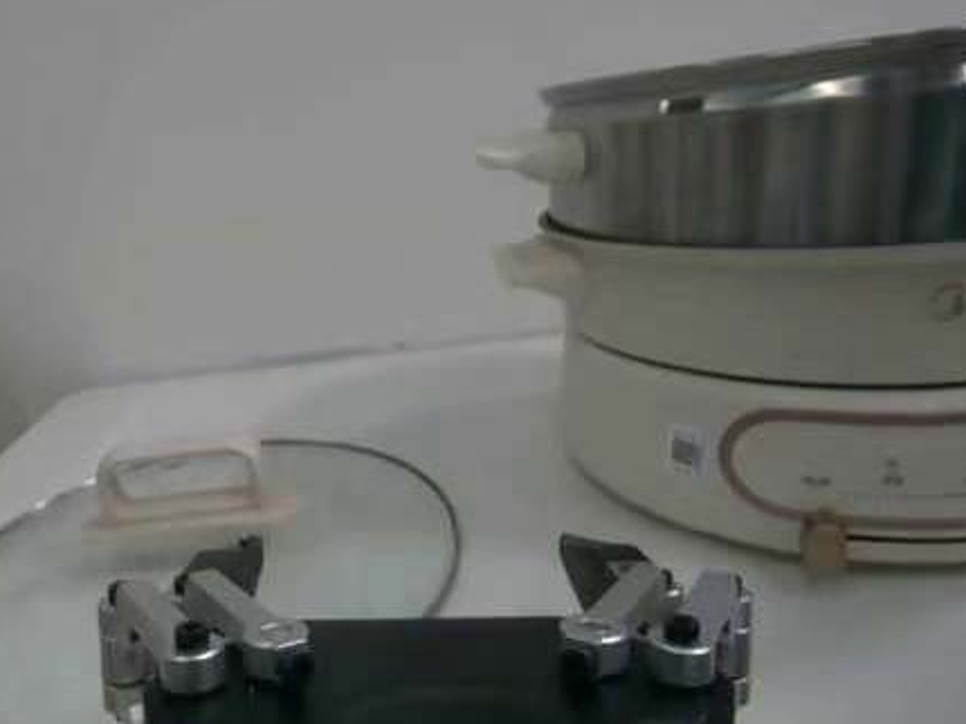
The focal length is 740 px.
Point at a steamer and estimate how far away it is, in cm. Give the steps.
Pixel: (816, 405)
Endpoints: (779, 54), (846, 560)
Size in the image = sqrt((846 - 779)^2 + (560 - 54)^2) = 510 px
Actual size ≈ 20.4 cm
Distance from the camera = focal length * actual size / size in the image = 740 * 20.4 / 510 = 29.6 cm
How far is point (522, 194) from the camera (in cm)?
68.8
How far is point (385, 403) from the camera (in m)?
0.599
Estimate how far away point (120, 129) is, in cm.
66.6
